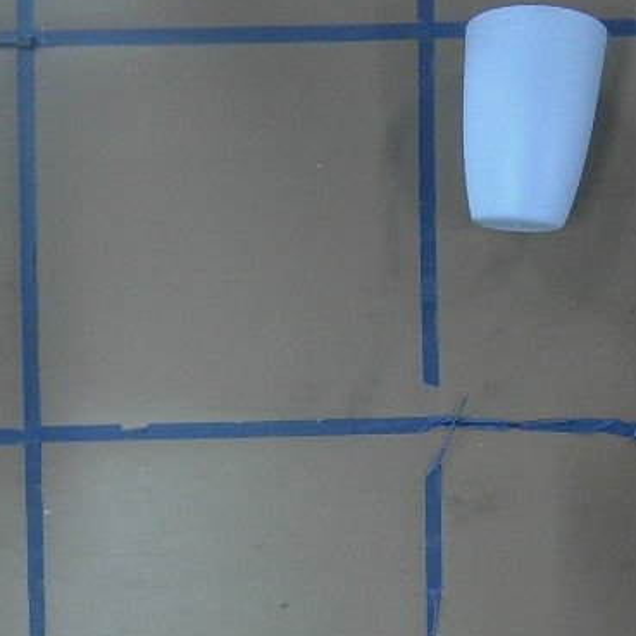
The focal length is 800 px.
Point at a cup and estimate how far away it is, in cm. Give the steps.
Location: (531, 54)
Opposite edges: (464, 115), (591, 121)
Size in pixels = √((591 - 464)² + (121 - 115)²) = 127 px
True size ≈ 6.8 cm
Depth = focal length × true size / size in pixels = 800 × 6.8 / 127 = 42.8 cm
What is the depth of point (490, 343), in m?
0.490
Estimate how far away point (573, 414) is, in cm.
49.2
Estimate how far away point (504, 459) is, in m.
0.493
